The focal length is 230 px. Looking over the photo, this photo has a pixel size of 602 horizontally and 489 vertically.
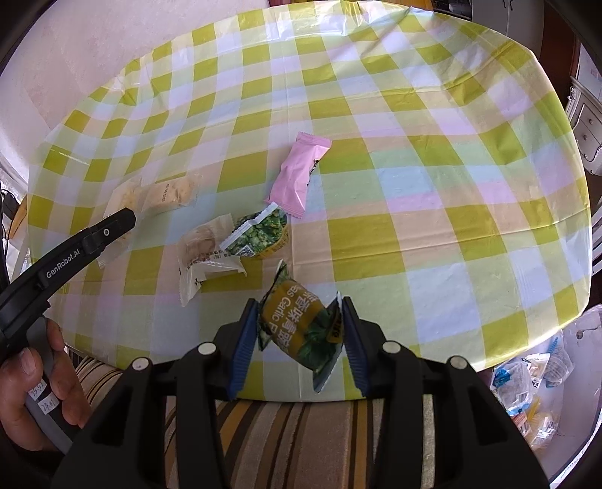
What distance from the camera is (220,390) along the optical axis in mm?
62

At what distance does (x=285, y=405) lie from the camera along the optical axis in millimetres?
138

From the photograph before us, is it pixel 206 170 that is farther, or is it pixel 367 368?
pixel 206 170

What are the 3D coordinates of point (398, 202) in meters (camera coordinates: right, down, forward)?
(0.090, -0.041, 0.196)

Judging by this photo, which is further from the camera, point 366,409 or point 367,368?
point 366,409

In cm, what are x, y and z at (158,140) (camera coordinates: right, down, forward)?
(-26.4, -20.1, 33.9)

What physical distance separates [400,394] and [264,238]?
0.135 meters

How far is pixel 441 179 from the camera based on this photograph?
0.657ft

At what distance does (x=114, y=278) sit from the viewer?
213 mm

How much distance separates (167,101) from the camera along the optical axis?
1.200 ft

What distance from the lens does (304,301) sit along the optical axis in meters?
0.111

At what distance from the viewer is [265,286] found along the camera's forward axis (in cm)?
18.0

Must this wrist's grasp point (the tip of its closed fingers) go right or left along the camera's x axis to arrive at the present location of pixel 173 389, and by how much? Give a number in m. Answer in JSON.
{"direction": "left", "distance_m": 0.046}

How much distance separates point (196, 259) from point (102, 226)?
80 mm

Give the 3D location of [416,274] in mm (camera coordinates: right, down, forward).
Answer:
(90, 21, 164)

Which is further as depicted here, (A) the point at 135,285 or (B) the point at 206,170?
(B) the point at 206,170

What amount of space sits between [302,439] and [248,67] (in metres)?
0.549

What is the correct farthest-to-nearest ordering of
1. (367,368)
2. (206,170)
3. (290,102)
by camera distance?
(290,102) > (206,170) > (367,368)

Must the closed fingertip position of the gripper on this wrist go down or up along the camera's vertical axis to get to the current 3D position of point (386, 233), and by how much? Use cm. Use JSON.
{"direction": "up", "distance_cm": 4.9}

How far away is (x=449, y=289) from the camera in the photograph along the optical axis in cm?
15.2

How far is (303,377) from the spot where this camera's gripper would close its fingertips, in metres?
0.056

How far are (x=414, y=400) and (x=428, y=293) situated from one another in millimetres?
124

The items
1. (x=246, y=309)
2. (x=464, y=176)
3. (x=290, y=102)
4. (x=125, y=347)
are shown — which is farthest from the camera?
(x=290, y=102)

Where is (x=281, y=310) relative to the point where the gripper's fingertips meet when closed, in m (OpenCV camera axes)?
(-0.010, -0.006, -0.019)

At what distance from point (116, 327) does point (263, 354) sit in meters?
0.177

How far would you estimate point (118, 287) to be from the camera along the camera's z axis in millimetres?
206

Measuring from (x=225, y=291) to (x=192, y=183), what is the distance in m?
0.136
